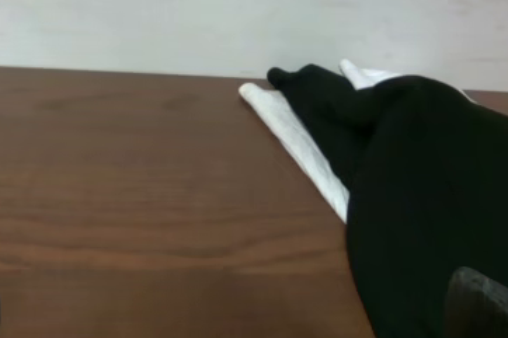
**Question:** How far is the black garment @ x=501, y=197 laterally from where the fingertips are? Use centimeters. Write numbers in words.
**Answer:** Right: twenty-three centimetres

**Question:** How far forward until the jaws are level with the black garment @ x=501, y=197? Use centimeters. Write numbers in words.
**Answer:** Twenty-five centimetres

